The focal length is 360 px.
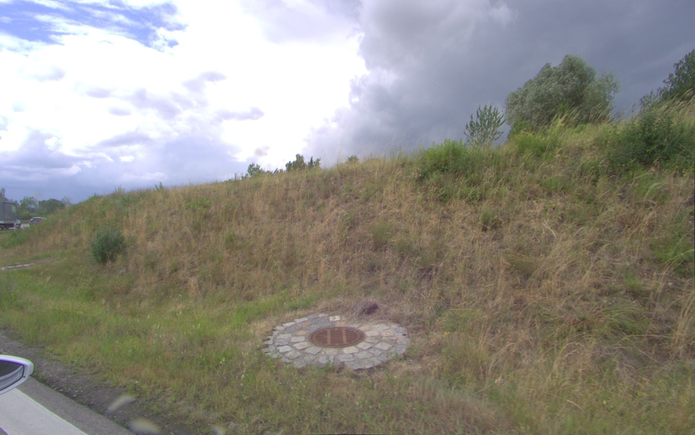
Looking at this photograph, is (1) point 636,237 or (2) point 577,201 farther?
(2) point 577,201

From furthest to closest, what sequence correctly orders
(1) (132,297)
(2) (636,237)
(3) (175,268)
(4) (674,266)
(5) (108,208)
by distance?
(5) (108,208) → (3) (175,268) → (1) (132,297) → (2) (636,237) → (4) (674,266)

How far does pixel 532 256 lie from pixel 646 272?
1496 millimetres

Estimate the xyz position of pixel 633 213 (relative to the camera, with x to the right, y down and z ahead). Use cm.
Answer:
(472, -17, 587)

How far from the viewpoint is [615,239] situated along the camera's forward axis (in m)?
5.80

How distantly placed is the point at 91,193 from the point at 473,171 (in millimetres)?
24874

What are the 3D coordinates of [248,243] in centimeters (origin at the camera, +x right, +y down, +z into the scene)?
(-268, 50, 956)

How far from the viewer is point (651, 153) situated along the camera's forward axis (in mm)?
6956

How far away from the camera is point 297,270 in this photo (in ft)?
25.2

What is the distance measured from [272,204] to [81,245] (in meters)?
9.49

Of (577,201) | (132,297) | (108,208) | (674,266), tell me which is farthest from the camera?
(108,208)

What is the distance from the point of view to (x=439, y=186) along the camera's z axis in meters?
8.72

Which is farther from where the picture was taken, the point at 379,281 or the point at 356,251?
the point at 356,251

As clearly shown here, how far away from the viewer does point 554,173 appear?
25.4 ft

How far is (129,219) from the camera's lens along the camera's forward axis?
15238 millimetres

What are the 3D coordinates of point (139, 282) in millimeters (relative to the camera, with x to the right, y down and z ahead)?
(-5787, 1544, 9857)

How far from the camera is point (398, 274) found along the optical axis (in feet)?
21.7

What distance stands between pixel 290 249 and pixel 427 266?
3582 mm

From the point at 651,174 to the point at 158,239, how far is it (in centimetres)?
1332

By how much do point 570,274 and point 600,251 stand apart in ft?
2.45

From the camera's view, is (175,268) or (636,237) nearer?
(636,237)

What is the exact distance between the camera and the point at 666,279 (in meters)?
4.98

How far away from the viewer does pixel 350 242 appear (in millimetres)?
8202
